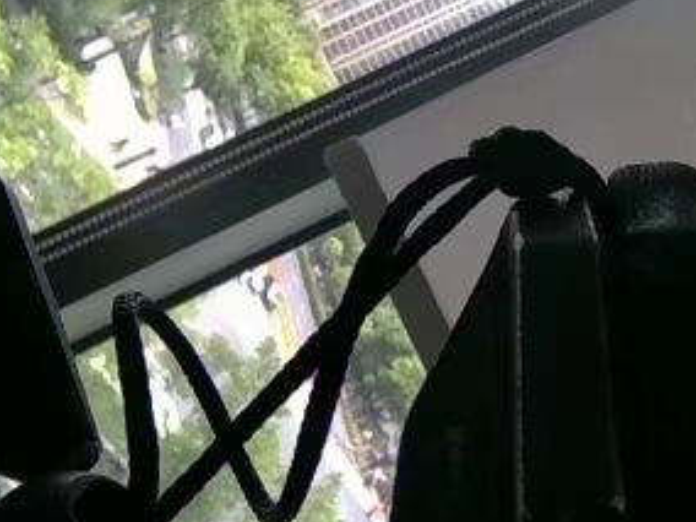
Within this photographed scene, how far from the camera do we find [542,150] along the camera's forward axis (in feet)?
0.32

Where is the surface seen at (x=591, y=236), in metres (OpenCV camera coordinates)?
(0.020, -0.002, 0.077)

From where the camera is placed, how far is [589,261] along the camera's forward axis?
0.242 feet

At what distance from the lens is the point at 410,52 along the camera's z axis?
542 millimetres

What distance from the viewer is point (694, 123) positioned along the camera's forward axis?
0.56 m

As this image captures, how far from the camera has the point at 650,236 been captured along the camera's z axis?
7.5cm

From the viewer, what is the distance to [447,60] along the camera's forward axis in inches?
21.74

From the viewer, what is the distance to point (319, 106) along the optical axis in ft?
1.84

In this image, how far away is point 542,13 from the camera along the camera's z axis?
557mm

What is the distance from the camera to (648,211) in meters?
0.08
